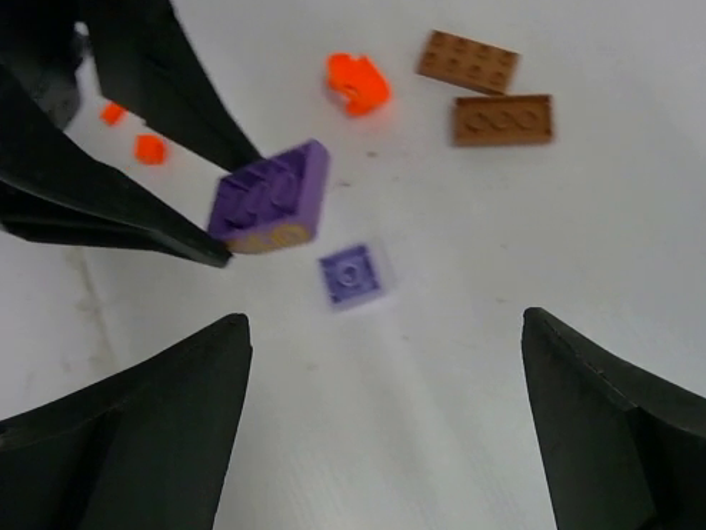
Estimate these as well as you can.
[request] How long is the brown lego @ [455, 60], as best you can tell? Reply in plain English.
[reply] Looks like 0.062 m.
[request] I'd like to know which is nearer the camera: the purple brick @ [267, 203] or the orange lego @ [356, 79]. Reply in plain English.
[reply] The purple brick is nearer.
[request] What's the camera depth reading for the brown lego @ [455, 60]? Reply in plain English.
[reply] I'd say 0.380 m.
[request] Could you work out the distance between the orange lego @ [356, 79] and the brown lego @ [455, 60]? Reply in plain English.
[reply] Around 0.068 m.
